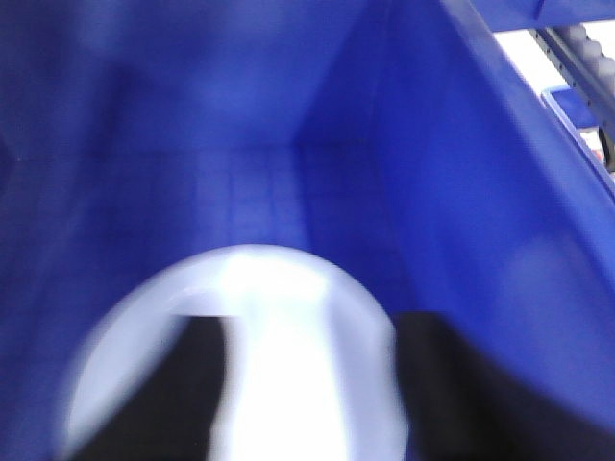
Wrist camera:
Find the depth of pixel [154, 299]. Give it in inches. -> It's about 12.3 inches away.
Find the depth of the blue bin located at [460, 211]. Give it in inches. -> It's about 10.2 inches away.
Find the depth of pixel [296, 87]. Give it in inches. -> It's about 15.5 inches away.
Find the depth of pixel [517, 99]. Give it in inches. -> It's about 8.4 inches away.
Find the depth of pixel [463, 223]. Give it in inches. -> It's about 10.1 inches away.
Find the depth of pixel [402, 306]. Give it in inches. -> It's about 13.2 inches away.
